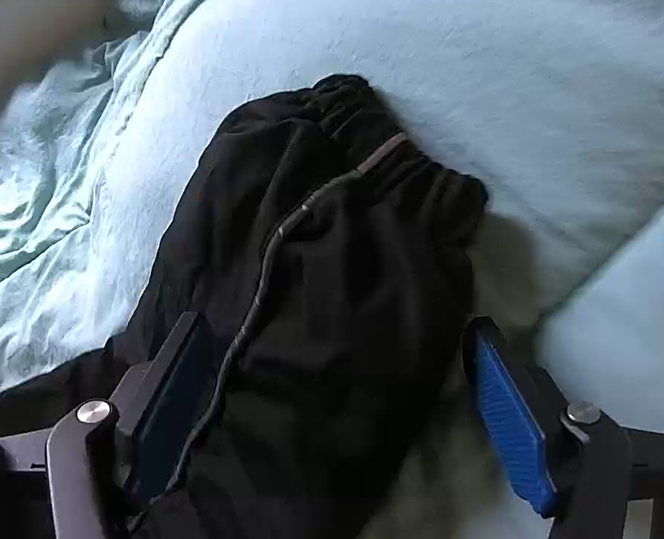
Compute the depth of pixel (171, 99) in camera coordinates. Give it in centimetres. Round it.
around 27 centimeters
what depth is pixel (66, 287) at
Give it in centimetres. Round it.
around 36 centimeters
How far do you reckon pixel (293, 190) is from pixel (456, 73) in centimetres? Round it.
around 7 centimeters
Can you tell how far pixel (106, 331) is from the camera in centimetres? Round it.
around 30 centimeters
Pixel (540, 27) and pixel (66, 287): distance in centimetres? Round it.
around 40 centimeters
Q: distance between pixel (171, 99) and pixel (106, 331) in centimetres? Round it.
around 17 centimeters
